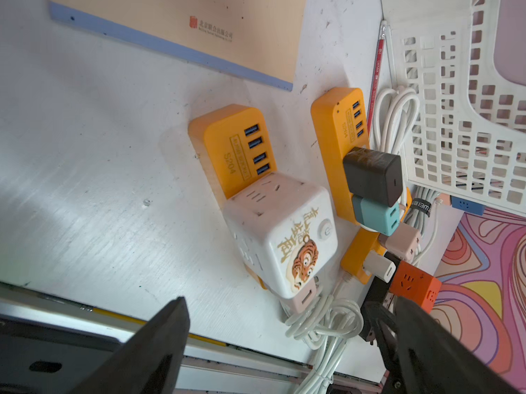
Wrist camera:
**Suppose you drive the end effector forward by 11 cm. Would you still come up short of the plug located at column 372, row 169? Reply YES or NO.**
YES

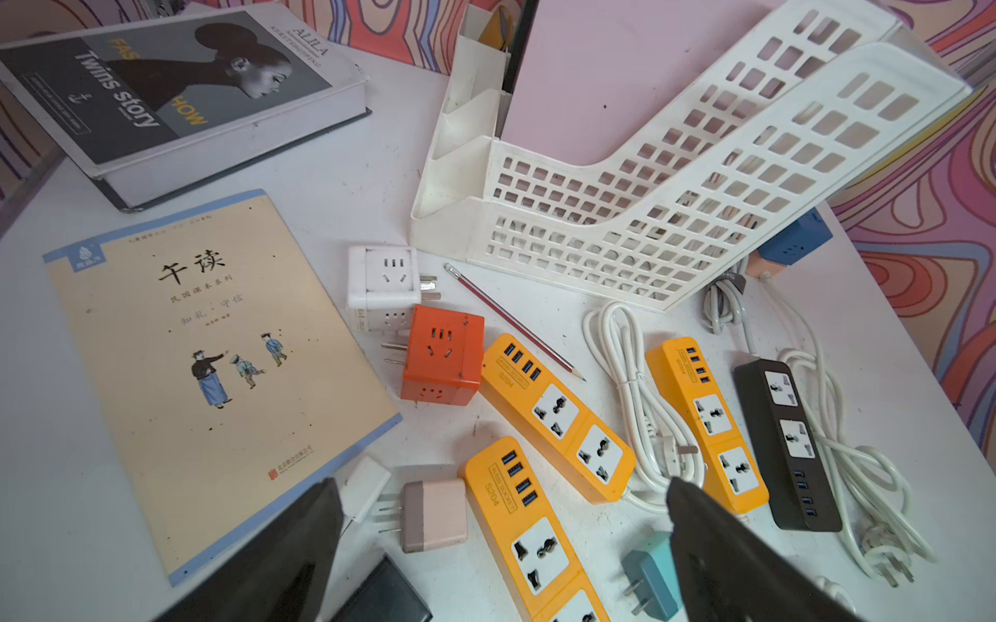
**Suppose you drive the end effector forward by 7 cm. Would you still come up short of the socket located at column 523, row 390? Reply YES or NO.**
YES

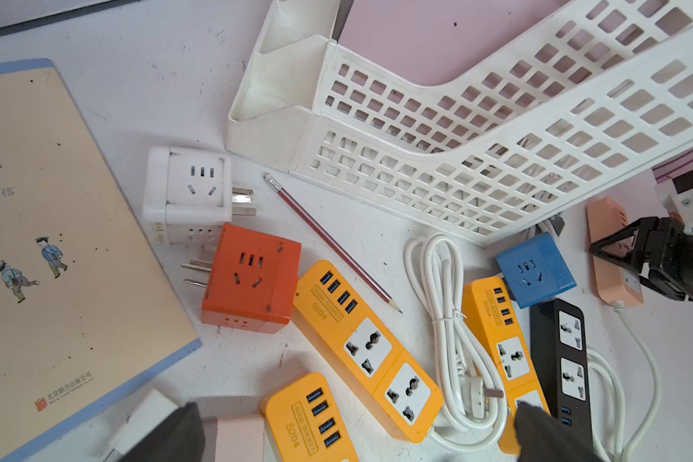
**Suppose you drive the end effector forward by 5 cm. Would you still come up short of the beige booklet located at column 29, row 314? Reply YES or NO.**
YES

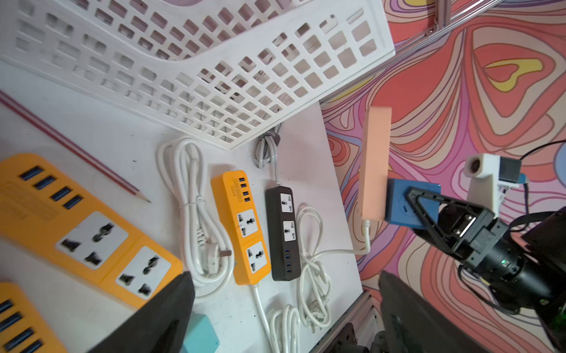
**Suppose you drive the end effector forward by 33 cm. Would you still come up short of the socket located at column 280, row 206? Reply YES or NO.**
NO

